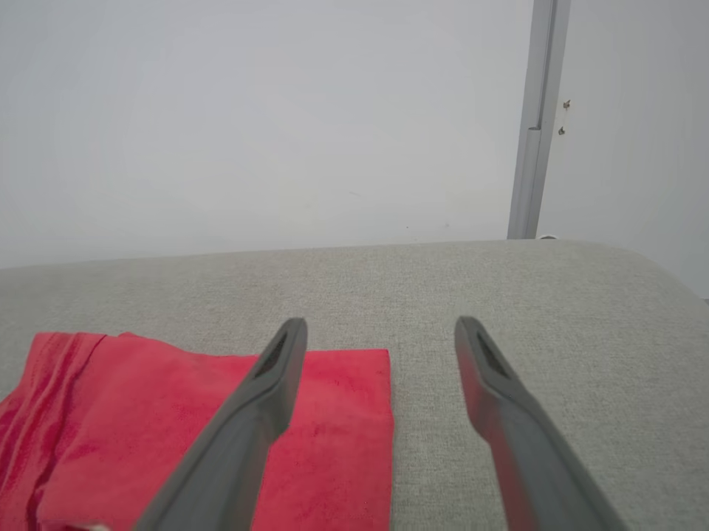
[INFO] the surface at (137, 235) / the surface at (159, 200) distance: 3 inches
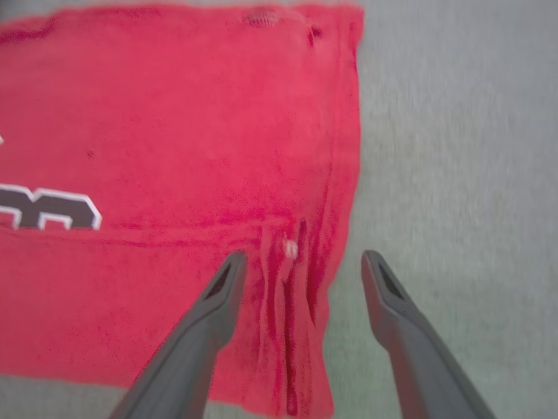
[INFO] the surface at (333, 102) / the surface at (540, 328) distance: 7 inches
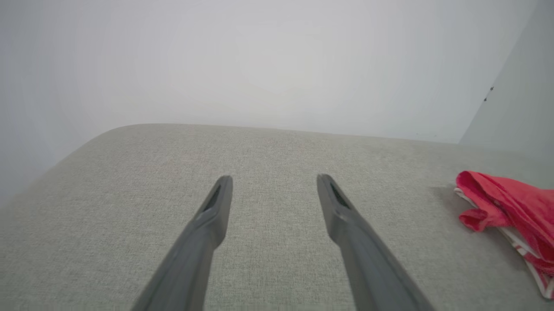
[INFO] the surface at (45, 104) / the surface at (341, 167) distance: 33 inches
